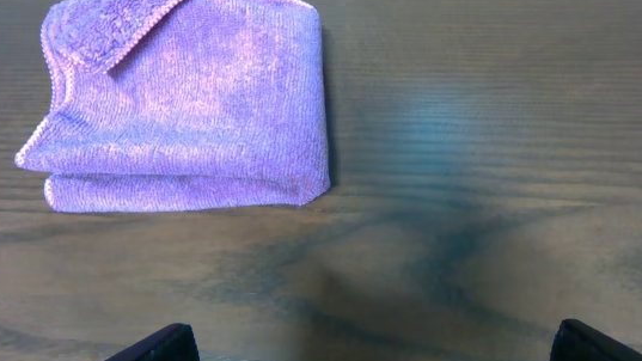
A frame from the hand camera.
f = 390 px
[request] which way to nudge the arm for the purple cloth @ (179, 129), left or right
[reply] left
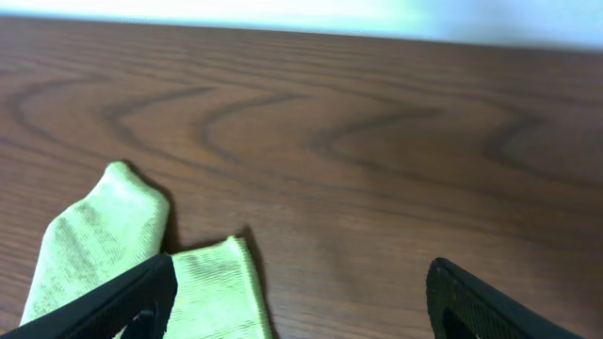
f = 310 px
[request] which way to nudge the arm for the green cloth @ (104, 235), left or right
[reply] left
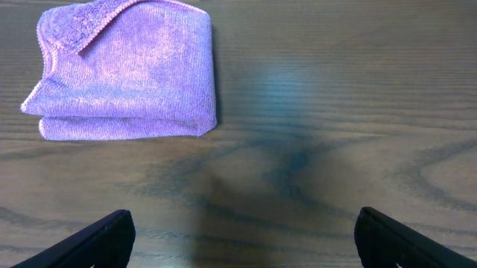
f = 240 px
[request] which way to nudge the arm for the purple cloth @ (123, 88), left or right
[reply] left
